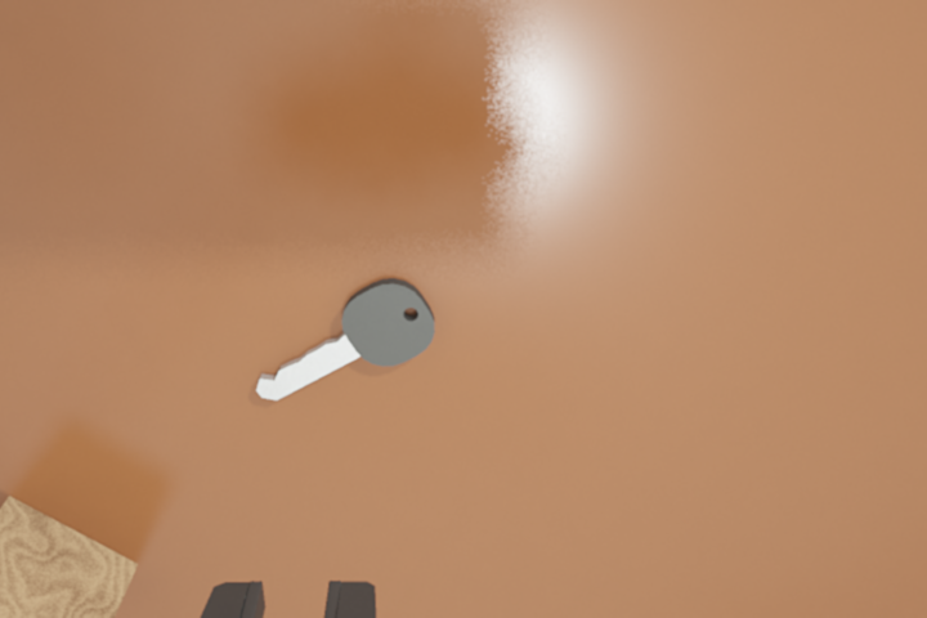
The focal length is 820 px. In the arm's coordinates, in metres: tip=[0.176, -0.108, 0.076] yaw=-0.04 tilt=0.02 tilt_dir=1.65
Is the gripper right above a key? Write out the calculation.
Key: pixel (363, 336)
Going straight down, the gripper lands at: (349, 319)
Offset right in the image ≈ 0.003 m
Offset up in the image ≈ -0.006 m
Image right, in the arm's axes = (cos(yaw), sin(yaw)) = (cos(-0.04), sin(-0.04)) = (0.999, -0.040)
Image up, in the arm's axes = (-sin(yaw), cos(yaw)) = (0.040, 0.999)
Move = offset right × image right + offset up × image up = 0.003 × (0.999, -0.040) + (-0.006) × (0.040, 0.999) = (0.003, -0.006) m
New position = tip + move = (0.176, -0.108) + (0.003, -0.006) = (0.179, -0.114) m
Length of the move = √(0.003² + (-0.006)²) = 0.007 m
Lined up (within 0.02 m)? 0.007 < 0.02, so yes
